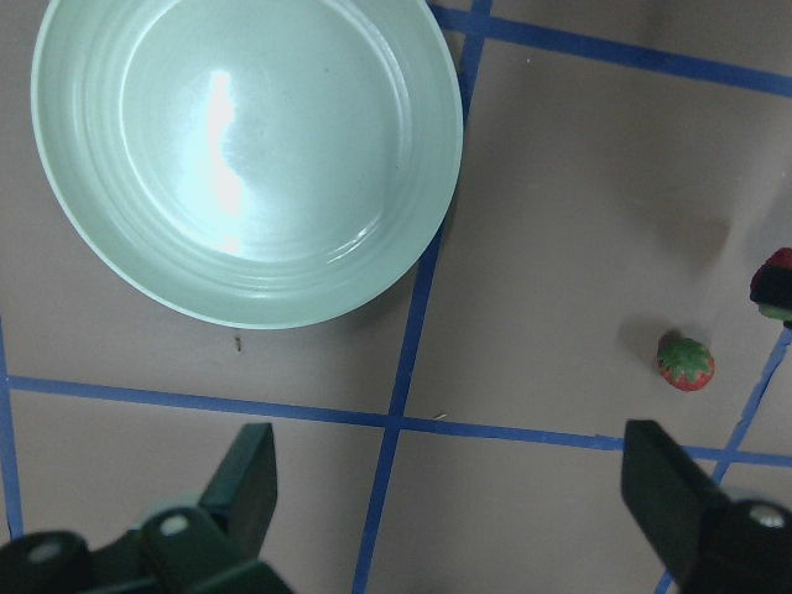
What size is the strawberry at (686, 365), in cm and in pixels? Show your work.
Physical span ≈ 3.1 cm
Opposite edges: (678, 339), (695, 390)
Span in the image = √((695 - 678)² + (390 - 339)²) = 54 px
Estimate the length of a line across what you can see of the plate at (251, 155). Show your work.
Physical span ≈ 19.2 cm
Opposite edges: (43, 163), (458, 163)
Span in the image = 458 - 43 = 415 px
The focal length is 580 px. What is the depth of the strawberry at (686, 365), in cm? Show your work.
Depth = focal length · physical span / span in the image = 580 · 3.1 / 54 = 33.3 cm
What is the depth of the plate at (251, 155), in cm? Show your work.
Depth = focal length · physical span / span in the image = 580 · 19.2 / 415 = 26.8 cm
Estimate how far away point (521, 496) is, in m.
0.403
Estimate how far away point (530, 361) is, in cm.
35.7
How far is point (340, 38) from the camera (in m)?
0.268
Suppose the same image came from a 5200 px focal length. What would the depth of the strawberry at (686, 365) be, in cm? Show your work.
Depth = focal length · physical span / span in the image = 5200 · 3.1 / 54 = 298.5 cm
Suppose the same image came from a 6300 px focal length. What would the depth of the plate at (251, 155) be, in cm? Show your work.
Depth = focal length · physical span / span in the image = 6300 · 19.2 / 415 = 291.5 cm
